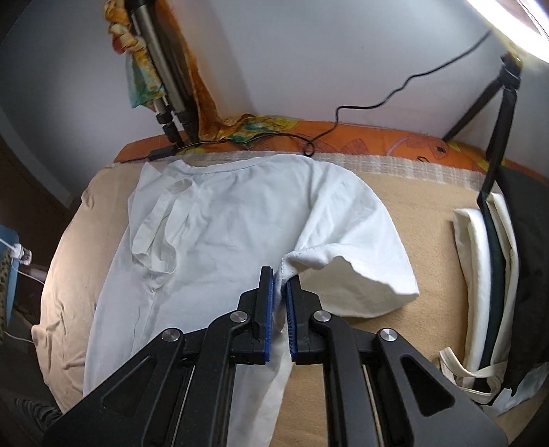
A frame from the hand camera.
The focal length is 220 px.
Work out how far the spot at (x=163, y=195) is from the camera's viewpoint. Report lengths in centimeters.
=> 24.2 centimetres
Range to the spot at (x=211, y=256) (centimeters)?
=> 23.5 centimetres
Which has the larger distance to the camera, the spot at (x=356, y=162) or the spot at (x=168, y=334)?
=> The spot at (x=356, y=162)
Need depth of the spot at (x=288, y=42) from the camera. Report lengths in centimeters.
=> 20.5 centimetres
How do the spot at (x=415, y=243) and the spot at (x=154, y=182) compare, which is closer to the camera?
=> The spot at (x=415, y=243)
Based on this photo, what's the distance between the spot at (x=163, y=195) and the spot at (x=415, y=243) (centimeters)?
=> 29.8 centimetres
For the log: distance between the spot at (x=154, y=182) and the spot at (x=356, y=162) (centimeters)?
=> 28.5 centimetres
